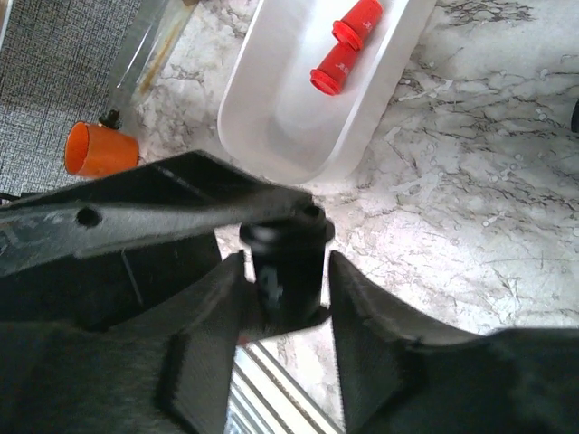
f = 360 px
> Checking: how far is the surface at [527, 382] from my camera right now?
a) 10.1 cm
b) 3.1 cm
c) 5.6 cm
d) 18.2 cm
b
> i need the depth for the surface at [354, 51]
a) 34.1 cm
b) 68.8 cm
a
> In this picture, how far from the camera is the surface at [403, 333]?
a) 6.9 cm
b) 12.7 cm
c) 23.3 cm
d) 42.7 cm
a
